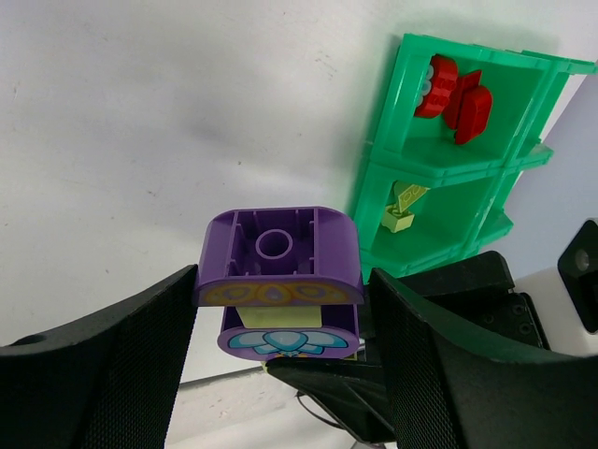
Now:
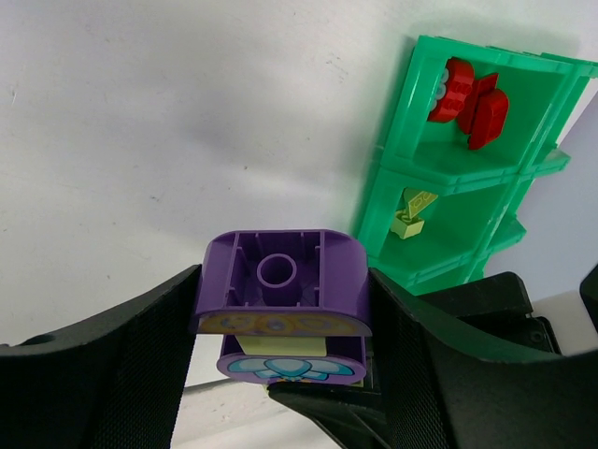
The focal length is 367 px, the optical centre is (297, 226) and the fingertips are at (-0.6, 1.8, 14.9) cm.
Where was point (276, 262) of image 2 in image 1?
[273, 237]
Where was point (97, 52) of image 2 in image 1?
[96, 51]
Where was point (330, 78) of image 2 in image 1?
[319, 75]
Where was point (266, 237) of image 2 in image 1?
[263, 215]
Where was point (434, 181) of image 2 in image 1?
[422, 174]
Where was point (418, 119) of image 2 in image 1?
[405, 114]
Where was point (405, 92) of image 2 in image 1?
[392, 88]
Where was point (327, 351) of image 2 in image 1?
[322, 322]
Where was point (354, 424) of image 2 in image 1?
[350, 399]
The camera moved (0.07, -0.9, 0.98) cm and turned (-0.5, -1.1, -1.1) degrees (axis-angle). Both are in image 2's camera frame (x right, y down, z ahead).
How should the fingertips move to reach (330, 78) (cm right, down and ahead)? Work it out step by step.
Match in image 1: (319, 75)
Lens distortion: small
Without the rotation = (319, 75) rotated by (0.5, 1.1, 1.1) degrees = (329, 72)
Disparity in y = 72 - 78 = -6 px, too small to triangulate
Estimated depth ~ 30.7 cm
Right of the camera = (x - centre x) * depth / focal length = (330 - 297) * 30.7 / 367 = 2.8 cm
Down from the camera = (y - centre y) * depth / focal length = (78 - 226) * 30.7 / 367 = -12.4 cm
From the fingertips = (right, down, depth) - fingertips = (2.8, -12.4, 30.7) - (-0.6, 1.8, 14.9) = (3.4, -14.2, 15.8) cm
Between the fingers? no
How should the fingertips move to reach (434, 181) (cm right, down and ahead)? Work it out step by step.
Match in image 1: (422, 174)
Lens distortion: small
Without the rotation = (422, 174) rotated by (0.5, 1.1, 1.1) degrees = (431, 173)
Disparity in y = 173 - 181 = -8 px, too small to triangulate
Estimated depth ~ 35.3 cm
Right of the camera = (x - centre x) * depth / focal length = (434 - 297) * 35.3 / 367 = 13.2 cm
Down from the camera = (y - centre y) * depth / focal length = (181 - 226) * 35.3 / 367 = -4.3 cm
From the fingertips = (right, down, depth) - fingertips = (13.2, -4.3, 35.3) - (-0.6, 1.8, 14.9) = (13.8, -6.1, 20.4) cm
Between the fingers? no
